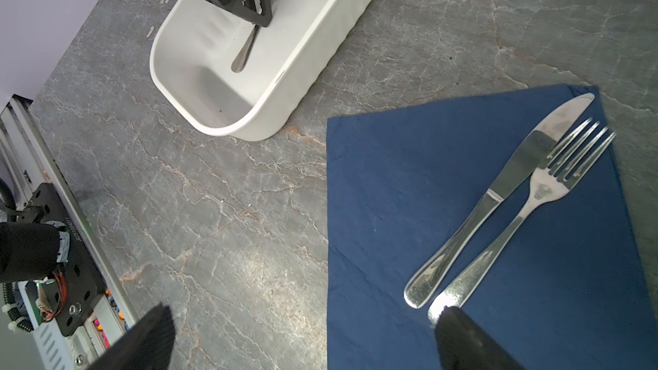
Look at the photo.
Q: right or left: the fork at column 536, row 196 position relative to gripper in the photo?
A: right
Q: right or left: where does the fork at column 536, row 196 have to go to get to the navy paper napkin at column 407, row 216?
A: left
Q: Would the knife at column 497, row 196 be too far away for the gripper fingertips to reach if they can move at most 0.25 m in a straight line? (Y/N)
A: N
